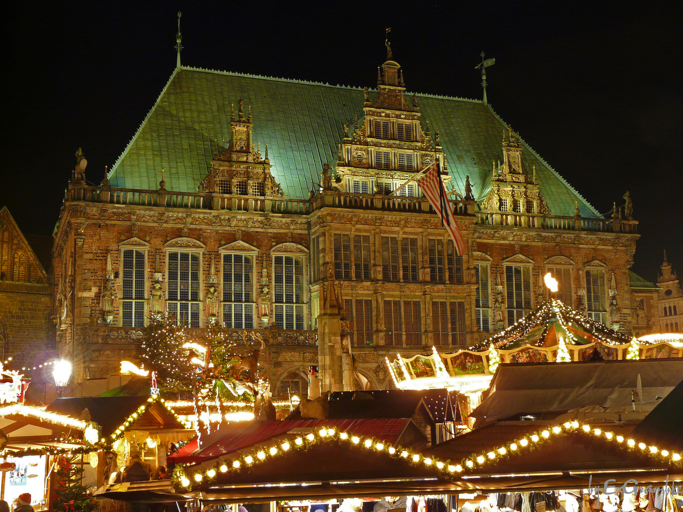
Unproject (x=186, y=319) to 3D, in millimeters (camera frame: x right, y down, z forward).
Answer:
(-6323, 2606, 34419)

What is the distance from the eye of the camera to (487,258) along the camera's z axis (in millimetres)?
39163

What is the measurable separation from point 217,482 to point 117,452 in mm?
14126

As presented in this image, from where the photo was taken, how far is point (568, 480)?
9.92m

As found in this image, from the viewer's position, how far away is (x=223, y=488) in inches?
377

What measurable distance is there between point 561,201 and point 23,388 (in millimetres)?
29121

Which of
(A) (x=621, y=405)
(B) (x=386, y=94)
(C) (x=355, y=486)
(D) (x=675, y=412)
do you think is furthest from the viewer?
(B) (x=386, y=94)

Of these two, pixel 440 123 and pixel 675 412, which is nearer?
pixel 675 412

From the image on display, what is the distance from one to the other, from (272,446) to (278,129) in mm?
31107

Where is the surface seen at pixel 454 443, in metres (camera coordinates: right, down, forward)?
(1.50, 2.49, 11.18)

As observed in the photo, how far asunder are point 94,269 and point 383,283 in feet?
39.1

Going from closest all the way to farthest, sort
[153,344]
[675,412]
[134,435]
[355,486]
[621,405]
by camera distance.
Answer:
[355,486], [675,412], [621,405], [134,435], [153,344]

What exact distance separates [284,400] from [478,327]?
11396mm

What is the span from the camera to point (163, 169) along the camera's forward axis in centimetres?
3657

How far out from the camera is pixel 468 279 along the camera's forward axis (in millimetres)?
37398

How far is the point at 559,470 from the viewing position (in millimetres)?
10128

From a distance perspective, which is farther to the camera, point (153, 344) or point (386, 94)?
point (386, 94)

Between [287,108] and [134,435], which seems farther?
[287,108]

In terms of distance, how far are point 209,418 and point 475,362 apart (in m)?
7.59

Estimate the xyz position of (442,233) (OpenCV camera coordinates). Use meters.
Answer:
(4.52, -0.99, 37.58)

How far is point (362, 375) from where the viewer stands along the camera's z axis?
35.1 meters

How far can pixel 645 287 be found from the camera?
51043 millimetres

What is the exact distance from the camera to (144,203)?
3462 cm
